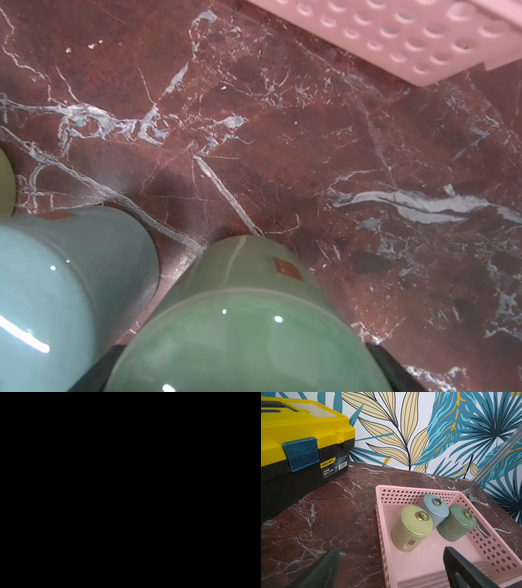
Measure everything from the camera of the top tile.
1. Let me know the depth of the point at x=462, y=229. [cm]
roughly 19.2cm
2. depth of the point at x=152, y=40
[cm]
roughly 17.3cm
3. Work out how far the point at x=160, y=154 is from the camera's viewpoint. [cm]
roughly 17.7cm
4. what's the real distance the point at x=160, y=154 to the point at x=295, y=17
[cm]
roughly 11.5cm
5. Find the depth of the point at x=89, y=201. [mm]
roughly 175mm
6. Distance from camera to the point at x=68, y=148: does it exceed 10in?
no
